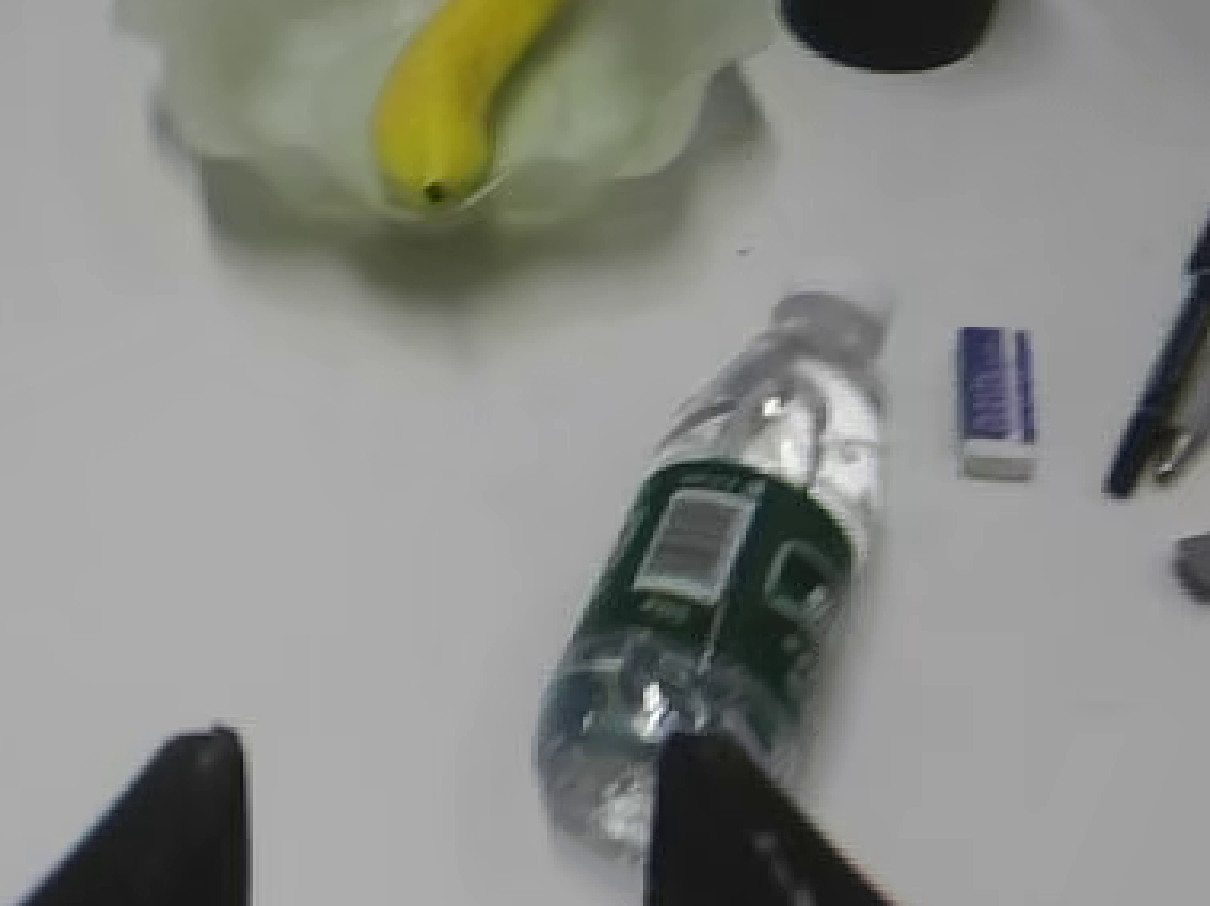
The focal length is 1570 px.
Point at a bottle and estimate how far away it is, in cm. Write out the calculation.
Position in the image: (747, 529)
Edge pixels: (622, 535), (839, 604)
Apparent size = √((839 - 622)² + (604 - 535)²) = 228 px
True size ≈ 5.2 cm
Depth = focal length × true size / apparent size = 1570 × 5.2 / 228 = 35.8 cm
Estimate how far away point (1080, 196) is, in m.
0.514
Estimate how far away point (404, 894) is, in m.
0.369
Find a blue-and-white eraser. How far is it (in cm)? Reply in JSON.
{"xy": [997, 376], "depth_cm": 45.8}
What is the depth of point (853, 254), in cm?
50.1
